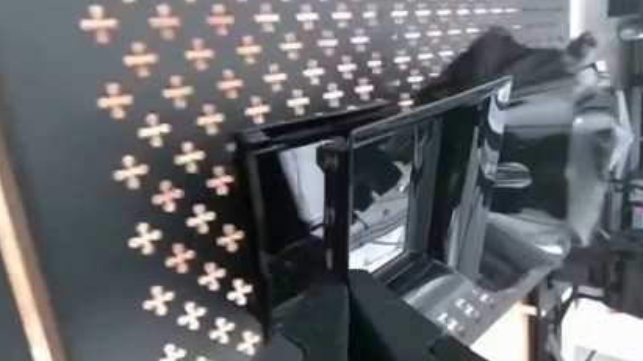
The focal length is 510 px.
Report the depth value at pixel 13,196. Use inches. Somewhere near 3.8 inches.
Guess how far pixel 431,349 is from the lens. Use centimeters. About 6.9 centimeters.
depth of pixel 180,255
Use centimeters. 12.3 centimeters from the camera.
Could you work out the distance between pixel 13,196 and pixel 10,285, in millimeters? Looks like 144 millimeters.
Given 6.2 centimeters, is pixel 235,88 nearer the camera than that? No.
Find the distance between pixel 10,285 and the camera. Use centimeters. It's about 21.2 centimeters away.
